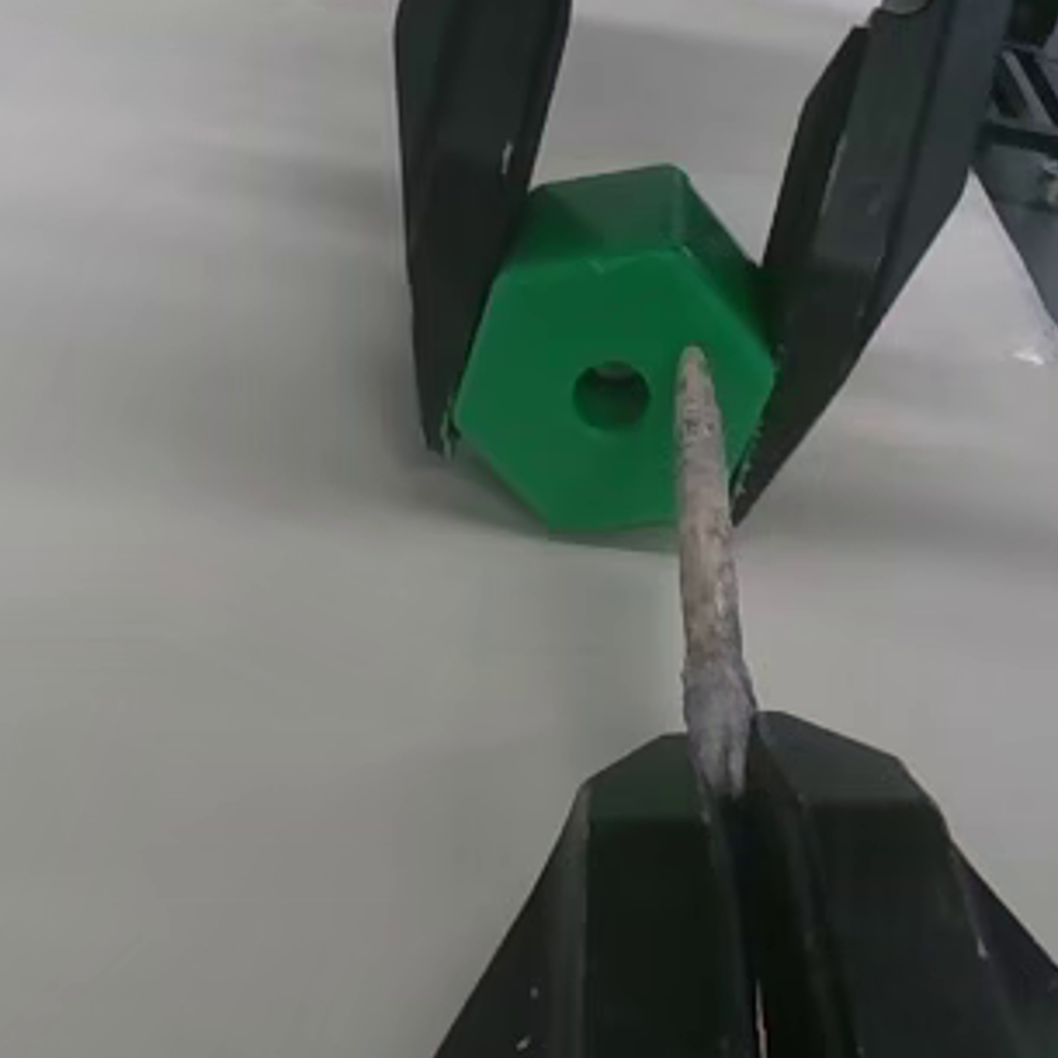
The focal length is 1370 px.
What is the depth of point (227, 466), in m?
0.146
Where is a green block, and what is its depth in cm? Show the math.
Position in the image: (622, 272)
Edge pixels: (563, 528), (686, 182)
Span in the image = sqrt((686 - 563)**2 + (528 - 182)**2) = 367 px
Real span ~ 3.7 cm
Distance from the camera = focal length * real span / span in the image = 1370 * 3.7 / 367 = 13.8 cm
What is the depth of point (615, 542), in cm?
14.8
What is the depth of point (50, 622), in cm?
12.3
